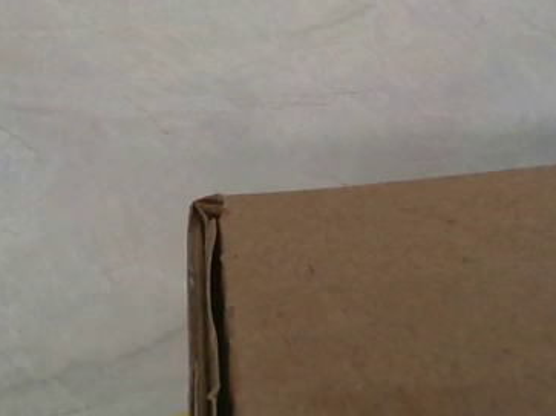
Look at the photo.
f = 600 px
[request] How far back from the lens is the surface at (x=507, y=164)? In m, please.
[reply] about 0.266 meters
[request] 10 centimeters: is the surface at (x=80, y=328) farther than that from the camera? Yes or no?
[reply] yes
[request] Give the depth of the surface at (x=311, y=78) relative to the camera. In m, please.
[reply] about 0.300 meters
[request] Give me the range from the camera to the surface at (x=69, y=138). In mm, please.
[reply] about 281 millimeters
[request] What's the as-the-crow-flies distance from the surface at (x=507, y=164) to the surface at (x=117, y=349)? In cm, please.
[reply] about 18.0 centimeters
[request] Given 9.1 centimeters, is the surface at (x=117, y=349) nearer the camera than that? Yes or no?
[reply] no
